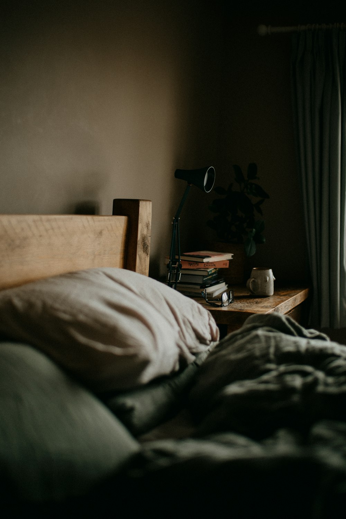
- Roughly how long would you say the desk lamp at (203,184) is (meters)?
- 0.49 m.
